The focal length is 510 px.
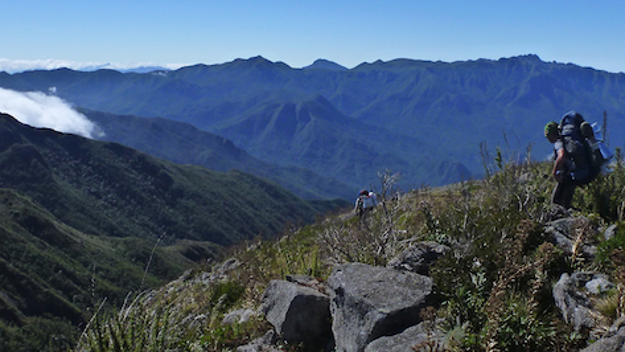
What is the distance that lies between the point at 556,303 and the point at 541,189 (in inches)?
197

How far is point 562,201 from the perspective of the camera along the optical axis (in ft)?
27.0

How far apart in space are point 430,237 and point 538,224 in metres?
1.35

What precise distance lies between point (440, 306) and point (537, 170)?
785 cm

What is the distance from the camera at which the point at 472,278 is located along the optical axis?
476 centimetres

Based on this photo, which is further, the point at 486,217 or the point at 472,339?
the point at 486,217

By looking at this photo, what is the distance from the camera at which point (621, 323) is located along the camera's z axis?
363cm

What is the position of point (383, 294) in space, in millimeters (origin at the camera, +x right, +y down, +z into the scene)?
(701, 1168, 5078)

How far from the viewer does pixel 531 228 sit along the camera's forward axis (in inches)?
229

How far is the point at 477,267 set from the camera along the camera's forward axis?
517 cm

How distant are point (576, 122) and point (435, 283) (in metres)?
5.15

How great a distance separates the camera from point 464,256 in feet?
17.9

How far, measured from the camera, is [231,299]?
329 inches

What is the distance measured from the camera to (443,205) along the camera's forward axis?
10.8 m

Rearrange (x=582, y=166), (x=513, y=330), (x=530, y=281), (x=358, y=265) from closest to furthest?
(x=513, y=330) < (x=530, y=281) < (x=358, y=265) < (x=582, y=166)

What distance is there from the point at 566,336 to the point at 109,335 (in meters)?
4.43

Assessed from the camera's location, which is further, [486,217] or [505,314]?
[486,217]

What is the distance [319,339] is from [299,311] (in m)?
0.38

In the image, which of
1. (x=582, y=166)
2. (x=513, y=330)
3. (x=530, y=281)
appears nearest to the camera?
(x=513, y=330)

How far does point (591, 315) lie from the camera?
4.06 meters

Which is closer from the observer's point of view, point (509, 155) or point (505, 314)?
point (505, 314)

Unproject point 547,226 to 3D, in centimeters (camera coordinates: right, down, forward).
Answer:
(290, 63, 645)

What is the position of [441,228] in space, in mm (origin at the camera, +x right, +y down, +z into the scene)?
(1712, 696, 6865)
